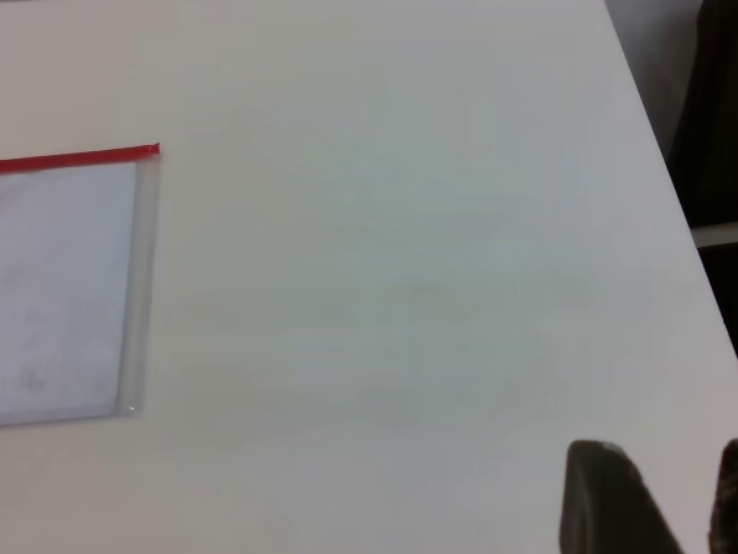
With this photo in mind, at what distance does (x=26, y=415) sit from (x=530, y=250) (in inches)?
14.77

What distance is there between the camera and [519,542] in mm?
458

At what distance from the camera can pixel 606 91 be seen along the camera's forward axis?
2.204ft

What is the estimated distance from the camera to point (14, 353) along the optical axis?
530mm

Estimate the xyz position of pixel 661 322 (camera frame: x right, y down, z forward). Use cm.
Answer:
(20.8, 3.3, 53.9)

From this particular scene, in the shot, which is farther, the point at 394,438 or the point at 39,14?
the point at 39,14

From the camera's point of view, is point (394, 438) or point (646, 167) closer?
point (394, 438)

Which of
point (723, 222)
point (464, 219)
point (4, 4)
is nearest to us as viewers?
point (464, 219)

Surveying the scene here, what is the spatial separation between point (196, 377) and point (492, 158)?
0.299 m

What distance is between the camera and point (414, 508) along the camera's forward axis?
1.539ft

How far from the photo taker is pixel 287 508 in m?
0.470

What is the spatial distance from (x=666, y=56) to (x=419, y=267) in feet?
1.694

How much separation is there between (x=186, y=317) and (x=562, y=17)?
0.458 metres

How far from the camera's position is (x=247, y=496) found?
47.4 centimetres

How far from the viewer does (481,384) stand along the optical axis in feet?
1.688

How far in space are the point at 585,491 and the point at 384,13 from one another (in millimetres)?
694

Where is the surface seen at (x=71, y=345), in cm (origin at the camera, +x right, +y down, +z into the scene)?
(-20.9, 4.8, 53.3)

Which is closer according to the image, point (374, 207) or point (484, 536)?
point (484, 536)

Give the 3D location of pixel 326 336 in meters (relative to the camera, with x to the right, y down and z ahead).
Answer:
(-0.031, 0.043, 0.537)

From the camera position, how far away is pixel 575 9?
0.735 metres

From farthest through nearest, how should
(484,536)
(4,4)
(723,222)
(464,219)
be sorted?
(723,222) > (4,4) > (464,219) > (484,536)

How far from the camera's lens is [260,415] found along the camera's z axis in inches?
19.86

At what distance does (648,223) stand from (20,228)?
48.7 centimetres
